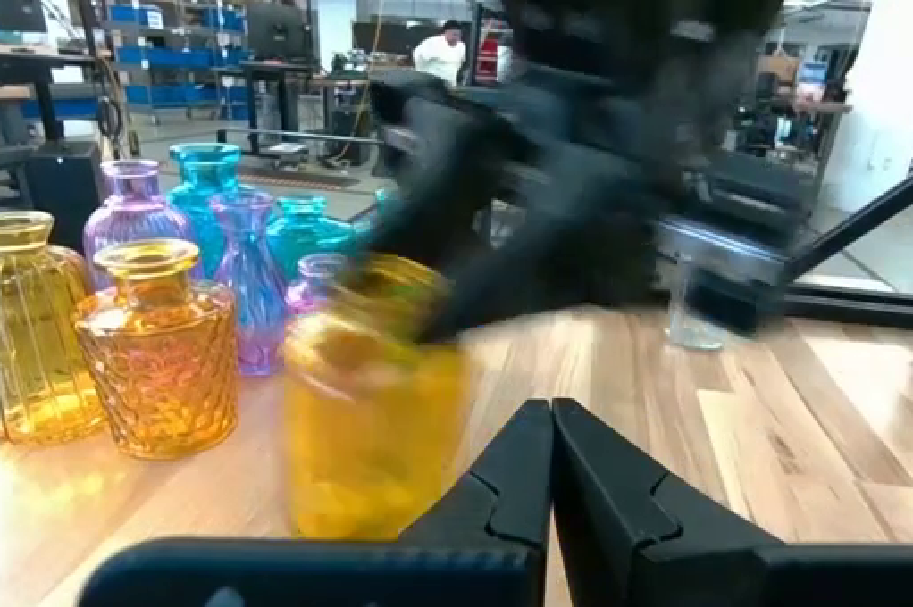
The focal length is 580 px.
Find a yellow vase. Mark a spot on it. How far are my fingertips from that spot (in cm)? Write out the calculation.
Where the fingertips would meet: pixel (556, 427), depth ≈ 11.0 cm
Yellow vase: pixel (20, 288), depth ≈ 27.2 cm
Forward = object depth - fingertip depth = 27.2 - 11.0 = 16.2 cm
Right of the fingertips ≈ -23.9 cm
Down from the fingertips ≈ -3.7 cm
Straight-line distance = √(forward² + right² + down²) = √(16.2² + (-23.9)² + (-3.7)²) = 29.1 cm
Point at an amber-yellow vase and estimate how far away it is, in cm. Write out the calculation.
Position in the image: (154, 327)
Edge pixels: (150, 239), (162, 457)
Span in pixels = √((162 - 150)² + (457 - 239)²) = 218 px
Physical span ≈ 11.2 cm
Distance = focal length × physical span / span in pixels = 580 × 11.2 / 218 = 29.8 cm
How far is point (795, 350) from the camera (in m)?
0.583
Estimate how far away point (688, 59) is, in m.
0.199
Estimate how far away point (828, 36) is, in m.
4.077
